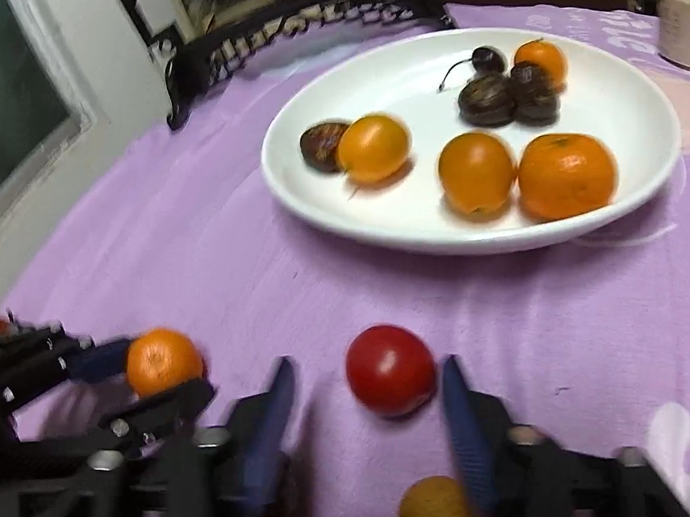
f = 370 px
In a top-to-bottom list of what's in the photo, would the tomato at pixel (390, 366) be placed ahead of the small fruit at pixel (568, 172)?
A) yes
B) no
B
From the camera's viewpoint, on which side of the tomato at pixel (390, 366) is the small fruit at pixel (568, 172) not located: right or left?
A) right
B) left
B
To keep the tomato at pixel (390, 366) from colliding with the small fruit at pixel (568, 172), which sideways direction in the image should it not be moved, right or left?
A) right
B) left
A
